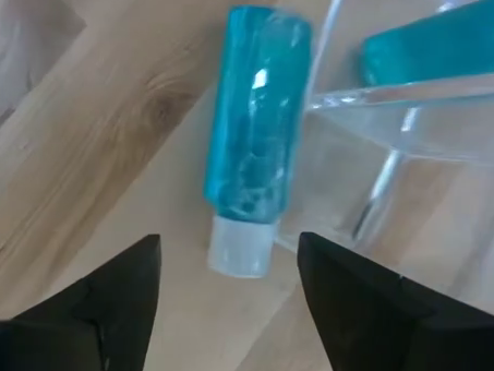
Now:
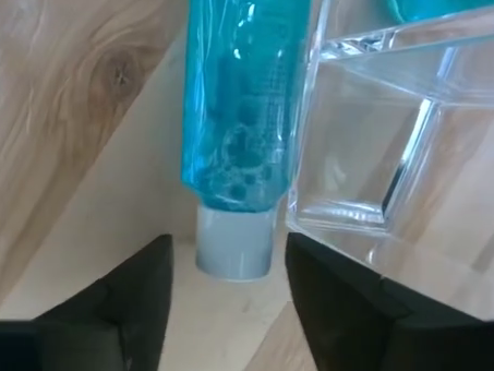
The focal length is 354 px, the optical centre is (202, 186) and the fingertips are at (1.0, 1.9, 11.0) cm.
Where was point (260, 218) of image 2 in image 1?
[262, 228]
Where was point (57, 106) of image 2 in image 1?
[115, 131]
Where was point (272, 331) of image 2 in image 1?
[265, 331]
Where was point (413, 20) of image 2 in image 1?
[382, 84]
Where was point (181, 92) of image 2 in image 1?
[209, 128]
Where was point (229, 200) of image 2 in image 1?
[240, 211]
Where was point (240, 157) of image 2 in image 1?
[250, 180]
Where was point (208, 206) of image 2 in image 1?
[222, 216]
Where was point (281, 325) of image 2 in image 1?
[273, 327]
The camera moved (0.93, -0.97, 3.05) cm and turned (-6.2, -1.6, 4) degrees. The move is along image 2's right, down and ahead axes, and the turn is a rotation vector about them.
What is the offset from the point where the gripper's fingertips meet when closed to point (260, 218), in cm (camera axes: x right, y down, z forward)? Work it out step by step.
Same point in image 1: (262, 228)
Lens distortion: small
Without the rotation = (262, 228) rotated by (6.2, 1.6, -4) degrees = (273, 185)
Parallax in y = 185 - 218 = -33 px
Pixels from centre = 185 - 186 = -1 px
Depth = (focal length × move down - pixels from centre × move ahead) / parallax = (354 × (-0.97) - (-1) × 3.05) / (-33) = (-343.38 - (-3.05)) / (-33) = -340.33 / (-33) = 10.3 cm
Right of the camera = (x - centre x) × depth / focal length = (260 - 202) × 10.3 / 354 = 1.7 cm
Down from the camera = (y - centre y) × depth / focal length = (218 - 186) × 10.3 / 354 = 0.9 cm
Offset = (right, down, depth) - fingertips = (1.7, 0.9, 10.3) - (1.0, 1.9, 11.0) = (0.7, -1.0, -0.7) cm
If I closed now, would that point be between the fingertips? maybe
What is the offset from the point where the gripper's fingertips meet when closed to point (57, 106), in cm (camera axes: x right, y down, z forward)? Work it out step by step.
Same point in image 1: (115, 131)
Lens distortion: small
Without the rotation = (115, 131) rotated by (6.2, 1.6, -4) degrees = (119, 98)
Parallax in x = 119 - 57 = 62 px
Pixels from centre = 119 - 202 = -83 px
Depth = (focal length × move right - pixels from centre × move ahead) / parallax = (354 × 0.93 - (-83) × 3.05) / 62 = (329.22 - (-253.15)) / 62 = 582.37 / 62 = 9.4 cm
Right of the camera = (x - centre x) × depth / focal length = (57 - 202) × 9.4 / 354 = -3.9 cm
Down from the camera = (y - centre y) × depth / focal length = (106 - 186) × 9.4 / 354 = -2.1 cm
Offset = (right, down, depth) - fingertips = (-3.9, -2.1, 9.4) - (1.0, 1.9, 11.0) = (-4.9, -4.0, -1.6) cm
If I closed now, would that point be between the fingertips? no
